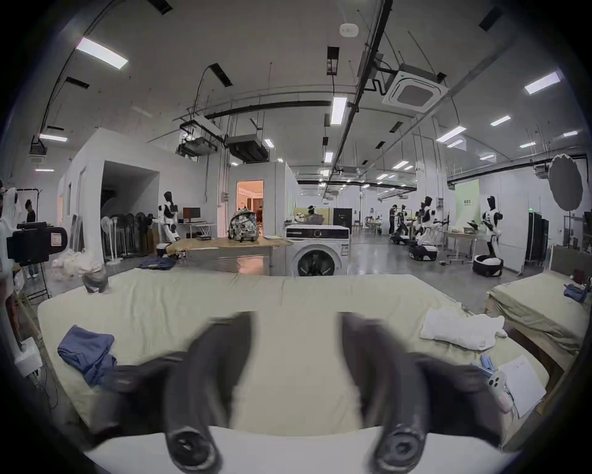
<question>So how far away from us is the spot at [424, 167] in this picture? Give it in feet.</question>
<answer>14.8</answer>
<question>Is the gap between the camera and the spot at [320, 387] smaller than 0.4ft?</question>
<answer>No.</answer>
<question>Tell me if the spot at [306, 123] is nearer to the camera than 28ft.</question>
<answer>Yes.</answer>
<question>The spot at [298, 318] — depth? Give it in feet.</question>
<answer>2.0</answer>
